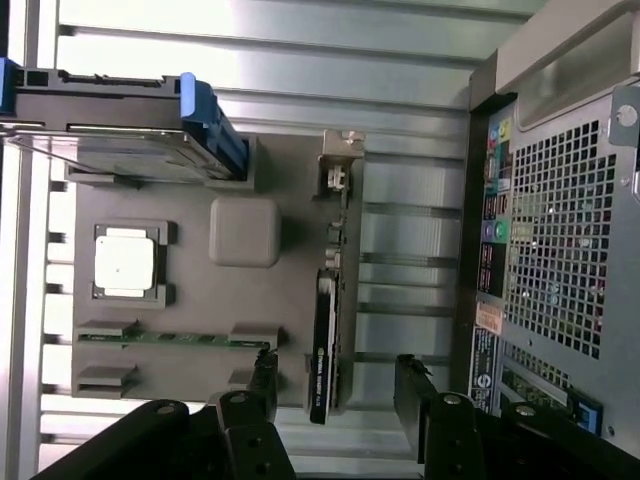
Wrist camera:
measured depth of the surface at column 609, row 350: 16.9 cm
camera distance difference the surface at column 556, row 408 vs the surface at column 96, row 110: 5.5 cm
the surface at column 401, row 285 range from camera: 31.6 cm
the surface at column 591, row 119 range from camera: 18.8 cm
